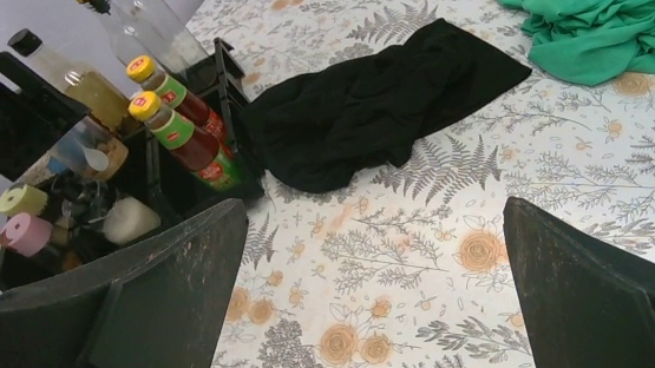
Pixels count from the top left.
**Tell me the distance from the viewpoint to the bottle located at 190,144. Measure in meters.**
0.540 meters.

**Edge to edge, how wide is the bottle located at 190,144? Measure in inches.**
1.7 inches.

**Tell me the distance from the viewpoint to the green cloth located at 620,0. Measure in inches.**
20.6 inches.

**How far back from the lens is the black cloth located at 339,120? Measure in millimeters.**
553 millimeters.

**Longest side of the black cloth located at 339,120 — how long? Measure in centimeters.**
35.5 centimeters.

